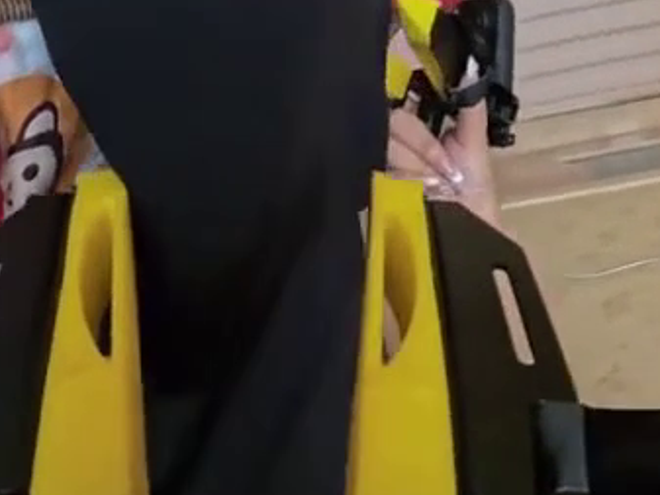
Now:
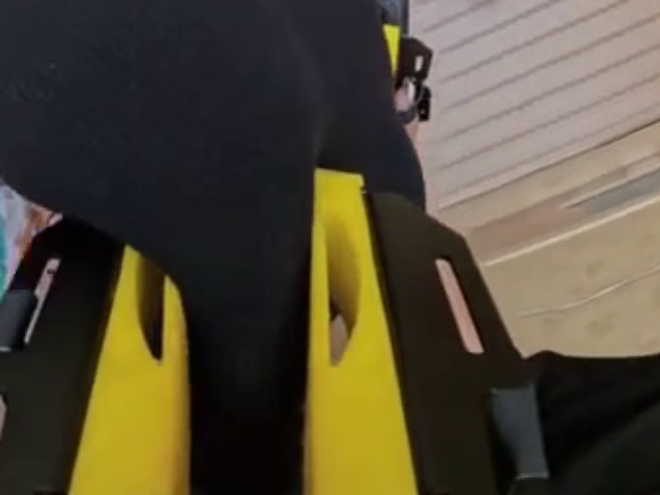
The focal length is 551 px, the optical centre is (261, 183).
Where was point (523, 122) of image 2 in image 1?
[539, 56]
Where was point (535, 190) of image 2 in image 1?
[537, 127]
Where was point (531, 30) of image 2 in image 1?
out of view
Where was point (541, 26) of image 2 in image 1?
out of view
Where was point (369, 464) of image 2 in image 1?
moved
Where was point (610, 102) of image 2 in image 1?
[627, 55]
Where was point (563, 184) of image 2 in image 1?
[565, 126]
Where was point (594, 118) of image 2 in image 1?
[609, 67]
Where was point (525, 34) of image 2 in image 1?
out of view
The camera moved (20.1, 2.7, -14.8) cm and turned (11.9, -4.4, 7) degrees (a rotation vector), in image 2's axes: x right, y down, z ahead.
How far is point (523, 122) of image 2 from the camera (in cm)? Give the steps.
In image 1: (539, 56)
Lens distortion: too large to triangulate
Depth by eye ≈ 287.9 cm
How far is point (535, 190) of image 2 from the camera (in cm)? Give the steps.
In image 1: (537, 127)
Lens distortion: too large to triangulate
Depth by eye ≈ 293.5 cm
